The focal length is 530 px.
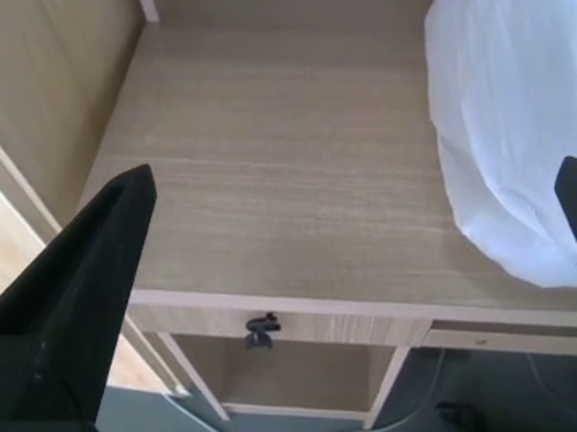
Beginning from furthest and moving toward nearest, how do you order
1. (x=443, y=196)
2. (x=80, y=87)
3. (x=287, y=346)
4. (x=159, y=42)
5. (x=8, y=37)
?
(x=287, y=346) > (x=159, y=42) > (x=80, y=87) > (x=443, y=196) > (x=8, y=37)

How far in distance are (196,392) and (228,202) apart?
2.310 ft

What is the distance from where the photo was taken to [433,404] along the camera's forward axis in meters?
1.015

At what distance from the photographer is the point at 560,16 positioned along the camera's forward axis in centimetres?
33.4

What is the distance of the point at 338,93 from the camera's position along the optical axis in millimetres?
517

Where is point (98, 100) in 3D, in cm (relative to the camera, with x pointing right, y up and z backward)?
(-18.9, 11.5, -52.8)

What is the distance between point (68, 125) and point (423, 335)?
1.254ft

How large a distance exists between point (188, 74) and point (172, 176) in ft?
0.426

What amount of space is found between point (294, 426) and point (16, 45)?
826 millimetres

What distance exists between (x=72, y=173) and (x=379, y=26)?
0.352 metres

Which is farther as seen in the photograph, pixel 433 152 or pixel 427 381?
pixel 427 381

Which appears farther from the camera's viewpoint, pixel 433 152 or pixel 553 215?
pixel 433 152

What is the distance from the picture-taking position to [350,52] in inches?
21.62

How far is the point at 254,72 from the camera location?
535 mm

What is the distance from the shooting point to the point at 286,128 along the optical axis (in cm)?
49.3

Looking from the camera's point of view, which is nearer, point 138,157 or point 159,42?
point 138,157

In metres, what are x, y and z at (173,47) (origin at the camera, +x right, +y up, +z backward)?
(-0.122, 0.178, -0.558)

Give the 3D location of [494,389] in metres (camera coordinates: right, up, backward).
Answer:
(0.398, -0.337, -1.024)

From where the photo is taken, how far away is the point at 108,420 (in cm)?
102.0

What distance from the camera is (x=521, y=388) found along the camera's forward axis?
1024 mm

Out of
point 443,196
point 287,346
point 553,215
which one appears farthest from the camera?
point 287,346

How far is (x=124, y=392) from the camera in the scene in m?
1.047

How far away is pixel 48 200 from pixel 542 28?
0.417m
